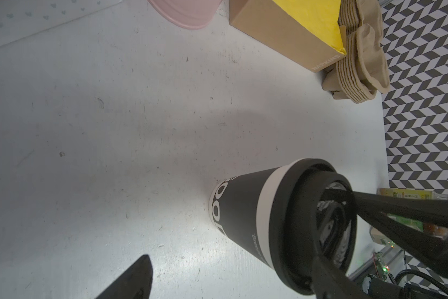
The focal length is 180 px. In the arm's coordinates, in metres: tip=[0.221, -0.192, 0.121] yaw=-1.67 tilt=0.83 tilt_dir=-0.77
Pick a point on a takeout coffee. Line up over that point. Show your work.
Takeout coffee: pixel (244, 208)
Where the gripper would land: (166, 229)
Error right in the picture ≈ 0.036 m
Error up in the picture ≈ 0.024 m
Picture right, in the arm's axes = (cos(yaw), sin(yaw)) = (cos(-1.67), sin(-1.67)) = (-0.099, -0.995)
Picture up, in the arm's axes = (-sin(yaw), cos(yaw)) = (0.995, -0.099)
Move = error right × picture right + error up × picture up = 0.036 × (-0.099, -0.995) + 0.024 × (0.995, -0.099) = (0.020, -0.038) m
Goal = tip + move = (0.221, -0.192) + (0.020, -0.038) = (0.241, -0.230) m
Distance to move = √(0.020² + (-0.038)²) = 0.043 m
Already lined up (within 0.02 m)? 0.043 ≥ 0.02, so no
